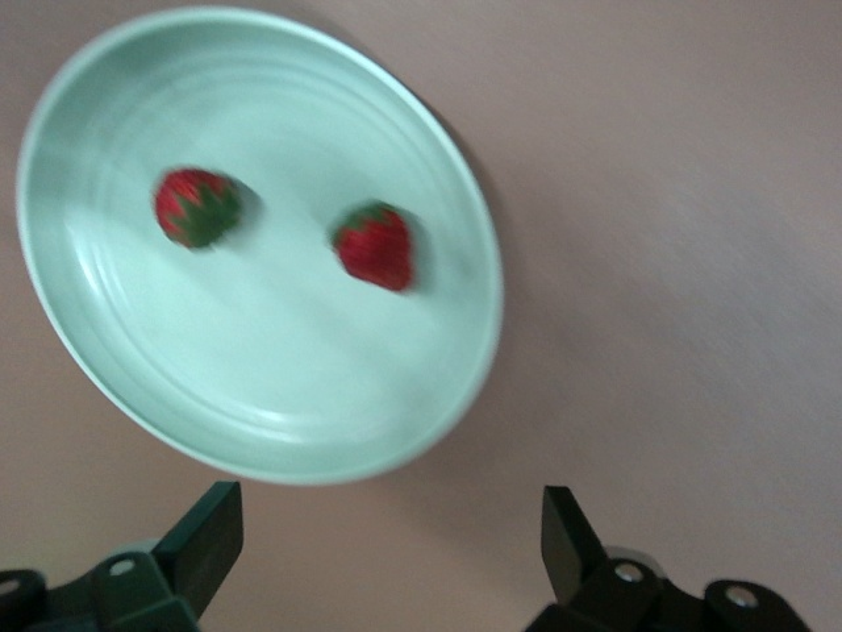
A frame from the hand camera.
If only a small patch of counter is free, is the red strawberry at x=198, y=203 the better one to put there rather than the plate at x=276, y=368?

Yes.

Should a centred tool travel away from or towards the left side of the frame to grab the plate at x=276, y=368?

Towards.

If a robot planned a grasp for the plate at x=276, y=368 assuming it was the size of the red strawberry at x=198, y=203, would it underestimate or overestimate the object's width?

Underestimate.

